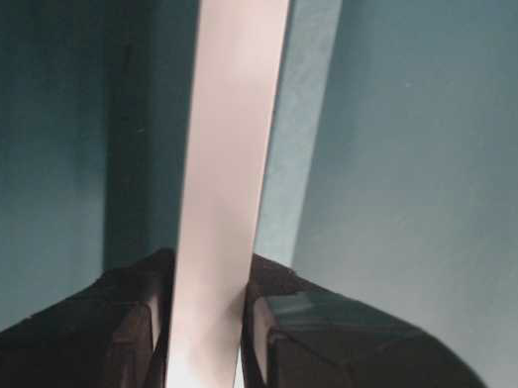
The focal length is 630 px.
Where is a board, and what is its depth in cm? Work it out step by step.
Position in the image: (231, 148)
Edge pixels: (180, 220), (255, 227)
Apparent size = sqrt((255 - 180)^2 + (227 - 220)^2) = 75 px
True size: about 1.5 cm
Depth = focal length * true size / apparent size = 630 * 1.5 / 75 = 12.6 cm
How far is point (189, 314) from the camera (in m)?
0.128
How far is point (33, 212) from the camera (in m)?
0.185
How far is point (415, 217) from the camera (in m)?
0.188
